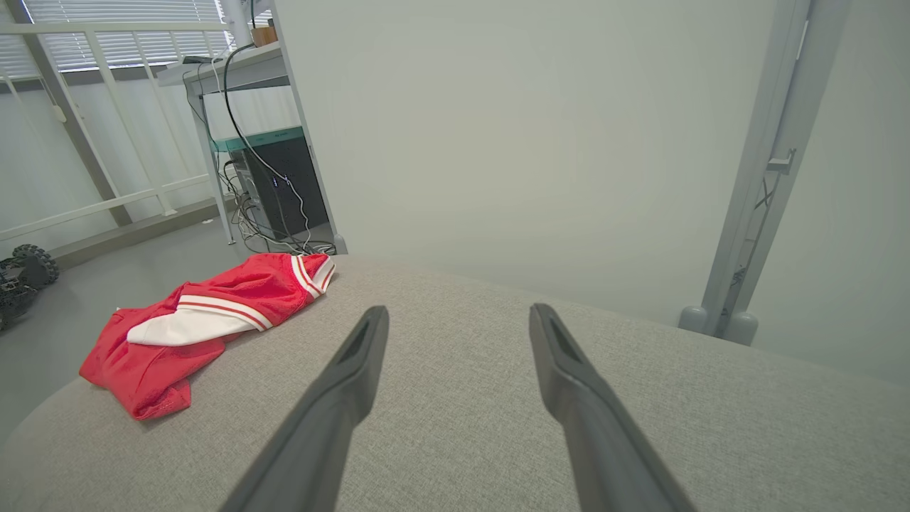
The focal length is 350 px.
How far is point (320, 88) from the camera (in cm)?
86.8
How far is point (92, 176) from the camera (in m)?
1.934
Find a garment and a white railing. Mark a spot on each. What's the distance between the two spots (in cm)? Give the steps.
Garment: at (162, 338), depth ≈ 37.4 cm
White railing: at (80, 212), depth ≈ 193.9 cm
Offset in the image plane ≈ 189.2 cm
Depth offset = 193.9 − 37.4 = 156.5 cm
Total distance = √(offset in the image plane² + depth offset²) = √(189.2² + 156.5²) = 245.5 cm
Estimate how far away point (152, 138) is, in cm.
215.5
